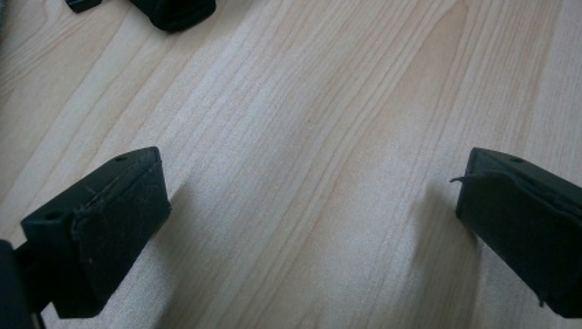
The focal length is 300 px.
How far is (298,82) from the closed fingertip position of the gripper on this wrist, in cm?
3.5

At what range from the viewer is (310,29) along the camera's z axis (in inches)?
4.99

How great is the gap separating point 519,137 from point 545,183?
0.05 meters

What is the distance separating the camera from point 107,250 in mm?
60

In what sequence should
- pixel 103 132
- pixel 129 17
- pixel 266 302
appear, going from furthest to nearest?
pixel 129 17, pixel 103 132, pixel 266 302

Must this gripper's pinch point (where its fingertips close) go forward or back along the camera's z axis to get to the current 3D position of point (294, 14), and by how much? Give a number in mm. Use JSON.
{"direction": "forward", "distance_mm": 18}

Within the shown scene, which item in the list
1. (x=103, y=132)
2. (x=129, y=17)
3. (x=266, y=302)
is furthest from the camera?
(x=129, y=17)

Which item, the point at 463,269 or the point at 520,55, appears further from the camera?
the point at 520,55

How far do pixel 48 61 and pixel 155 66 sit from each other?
0.143ft

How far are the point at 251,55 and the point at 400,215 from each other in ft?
0.27

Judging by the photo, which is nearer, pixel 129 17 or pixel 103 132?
pixel 103 132

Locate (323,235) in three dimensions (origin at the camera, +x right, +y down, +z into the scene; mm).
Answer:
(10, 22, 94)

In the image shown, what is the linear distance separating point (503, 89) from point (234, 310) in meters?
0.13

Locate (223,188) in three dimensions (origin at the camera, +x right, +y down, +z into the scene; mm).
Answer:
(-23, 8, 99)

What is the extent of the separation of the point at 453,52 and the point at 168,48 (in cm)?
11.8

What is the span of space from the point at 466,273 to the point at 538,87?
8.2cm

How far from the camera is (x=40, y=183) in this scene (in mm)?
99

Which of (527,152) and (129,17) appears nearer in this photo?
(527,152)

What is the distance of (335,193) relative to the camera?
99mm

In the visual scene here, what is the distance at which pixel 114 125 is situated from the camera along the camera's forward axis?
0.354 ft

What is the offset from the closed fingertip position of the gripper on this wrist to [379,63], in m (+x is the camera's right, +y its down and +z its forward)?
(0.026, -0.043, 0.008)

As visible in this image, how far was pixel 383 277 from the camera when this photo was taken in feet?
0.29

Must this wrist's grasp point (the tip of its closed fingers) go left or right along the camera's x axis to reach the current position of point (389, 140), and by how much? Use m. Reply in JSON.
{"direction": "right", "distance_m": 0.025}

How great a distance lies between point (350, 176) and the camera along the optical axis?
0.333 ft

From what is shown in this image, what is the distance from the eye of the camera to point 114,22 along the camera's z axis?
0.13 meters

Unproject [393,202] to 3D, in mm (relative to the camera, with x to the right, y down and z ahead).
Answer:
(34, 12, 98)

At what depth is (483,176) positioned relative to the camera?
77 millimetres
